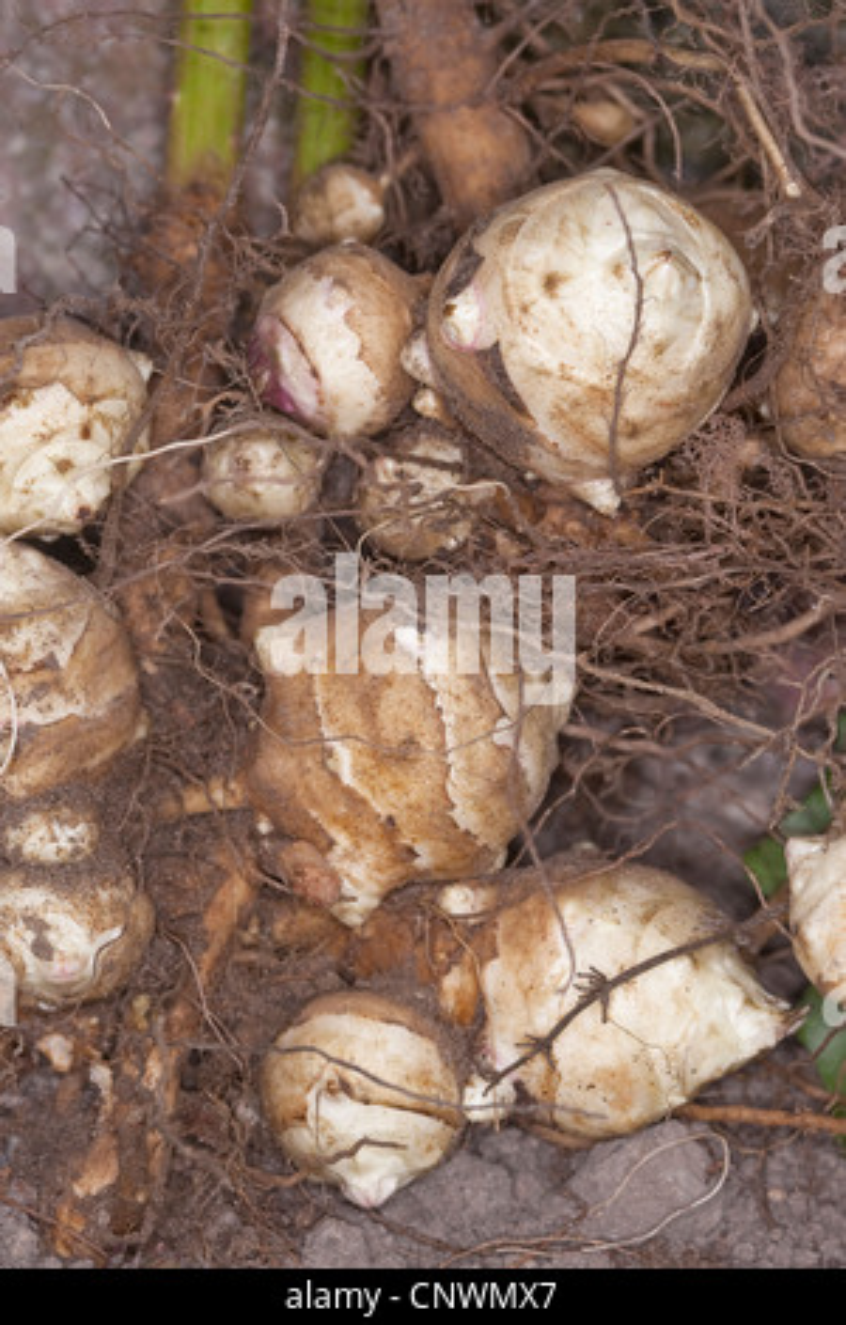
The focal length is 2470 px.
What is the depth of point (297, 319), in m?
0.446
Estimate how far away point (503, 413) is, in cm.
43.1
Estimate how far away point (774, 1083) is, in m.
0.463
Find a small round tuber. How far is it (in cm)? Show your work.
Position in the image: (587, 328)
Endpoints: (466, 427), (717, 229)
Apparent size = sqrt((717 - 466)**2 + (427 - 229)**2) = 320 px
True size ~ 5.4 cm
Distance = focal length * true size / apparent size = 2470 * 5.4 / 320 = 41.7 cm
